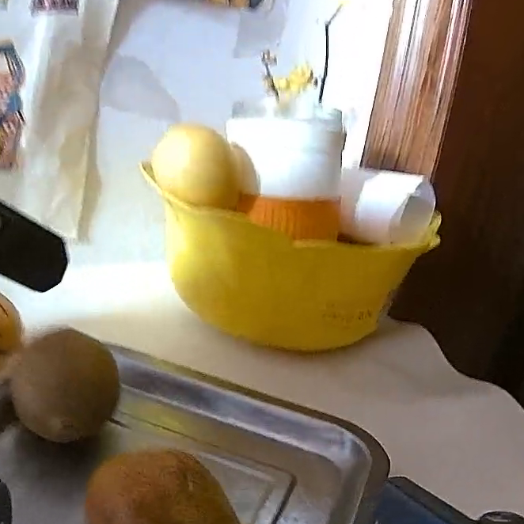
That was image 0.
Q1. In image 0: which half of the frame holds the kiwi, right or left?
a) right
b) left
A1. b)

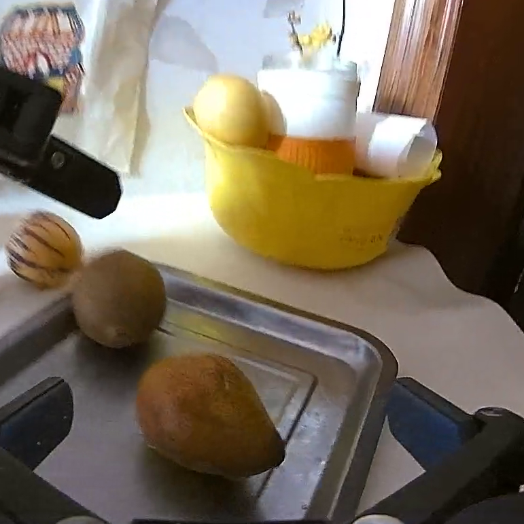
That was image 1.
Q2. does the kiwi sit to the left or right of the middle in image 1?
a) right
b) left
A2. b)

